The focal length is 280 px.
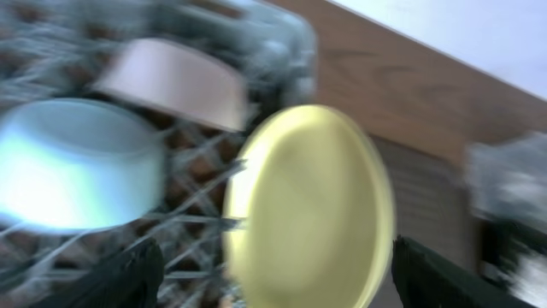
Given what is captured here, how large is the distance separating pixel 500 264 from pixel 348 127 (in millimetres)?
506

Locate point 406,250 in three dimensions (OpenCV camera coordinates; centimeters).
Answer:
(4.1, 3.0, 8.6)

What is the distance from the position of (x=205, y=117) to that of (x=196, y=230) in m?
0.141

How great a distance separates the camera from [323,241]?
0.723 ft

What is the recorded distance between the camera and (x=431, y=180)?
0.464 m

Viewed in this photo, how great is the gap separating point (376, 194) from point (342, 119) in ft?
0.193

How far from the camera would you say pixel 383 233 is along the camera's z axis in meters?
0.162

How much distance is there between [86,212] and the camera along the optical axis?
0.178 metres

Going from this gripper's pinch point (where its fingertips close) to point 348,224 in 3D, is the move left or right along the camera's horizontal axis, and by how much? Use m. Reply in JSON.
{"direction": "right", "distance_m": 0.054}

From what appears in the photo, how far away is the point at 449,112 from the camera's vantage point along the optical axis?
1.710 ft

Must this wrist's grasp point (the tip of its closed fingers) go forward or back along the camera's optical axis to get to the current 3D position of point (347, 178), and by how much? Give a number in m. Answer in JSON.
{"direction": "forward", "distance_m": 0.116}

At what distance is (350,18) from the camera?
1.528ft

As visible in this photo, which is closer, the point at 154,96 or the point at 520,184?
the point at 154,96

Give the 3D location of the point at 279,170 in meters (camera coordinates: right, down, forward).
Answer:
(0.004, 0.016, 0.279)

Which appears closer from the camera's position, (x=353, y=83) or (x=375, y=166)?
(x=375, y=166)

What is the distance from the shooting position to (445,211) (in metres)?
0.463

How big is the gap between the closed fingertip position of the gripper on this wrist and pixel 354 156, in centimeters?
12.7

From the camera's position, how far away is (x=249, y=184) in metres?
0.298

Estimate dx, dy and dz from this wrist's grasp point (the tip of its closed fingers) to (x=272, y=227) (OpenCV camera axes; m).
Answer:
(-0.003, 0.038, 0.181)

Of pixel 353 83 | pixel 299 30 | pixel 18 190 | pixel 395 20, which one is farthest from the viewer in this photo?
pixel 395 20

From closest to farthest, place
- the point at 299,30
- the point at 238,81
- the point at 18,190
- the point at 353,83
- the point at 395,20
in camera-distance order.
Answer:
1. the point at 18,190
2. the point at 238,81
3. the point at 299,30
4. the point at 353,83
5. the point at 395,20

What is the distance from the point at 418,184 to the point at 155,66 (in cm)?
42.2

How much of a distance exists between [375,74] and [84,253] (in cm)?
46.0

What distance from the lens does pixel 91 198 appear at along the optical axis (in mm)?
177

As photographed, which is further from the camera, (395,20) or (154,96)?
(395,20)

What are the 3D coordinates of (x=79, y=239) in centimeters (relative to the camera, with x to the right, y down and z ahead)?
(-17.9, 7.7, 25.0)

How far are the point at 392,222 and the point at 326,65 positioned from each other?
257 mm
